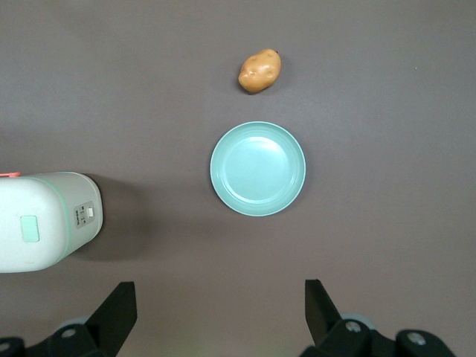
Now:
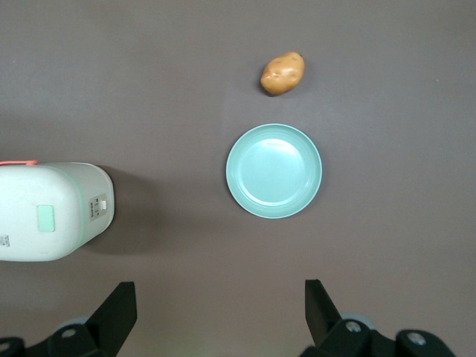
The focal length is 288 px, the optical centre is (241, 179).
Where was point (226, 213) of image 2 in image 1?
[214, 213]
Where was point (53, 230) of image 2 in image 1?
[37, 240]
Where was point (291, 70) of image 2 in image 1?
[267, 67]
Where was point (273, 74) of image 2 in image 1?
[249, 72]
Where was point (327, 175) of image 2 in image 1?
[312, 169]
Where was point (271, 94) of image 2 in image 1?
[249, 92]
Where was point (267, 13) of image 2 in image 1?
[241, 12]
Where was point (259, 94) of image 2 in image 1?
[239, 93]
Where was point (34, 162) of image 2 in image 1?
[17, 174]
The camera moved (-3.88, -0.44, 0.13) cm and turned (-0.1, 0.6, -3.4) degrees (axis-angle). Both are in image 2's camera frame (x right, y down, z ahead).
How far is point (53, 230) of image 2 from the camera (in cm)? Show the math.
In image 1: (37, 240)
Lens distortion: small
Corrected for the turn = (37, 240) rotated by (0.1, -0.6, 3.4) degrees = (29, 228)
Shift in x = 29 - 53 = -24 px
Pixels from centre = 29 - 241 = -212 px
Depth = (focal length * move right - pixels from centre * move ahead) / shift = (288 * (-3.88) - (-212) * 0.13) / (-24) = (-1117.44 - (-27.56)) / (-24) = -1089.88 / (-24) = 45.4 cm
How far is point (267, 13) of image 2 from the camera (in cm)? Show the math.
In image 1: (241, 12)
Lens distortion: small
Corrected for the turn = (241, 12) rotated by (0.1, -0.6, 3.4) degrees = (248, 12)
Shift in x = 248 - 267 = -19 px
Pixels from centre = 248 - 241 = 7 px
Depth = (focal length * move right - pixels from centre * move ahead) / shift = (288 * (-3.88) - 7 * 0.13) / (-19) = (-1117.44 - 0.91) / (-19) = -1118.35 / (-19) = 58.9 cm
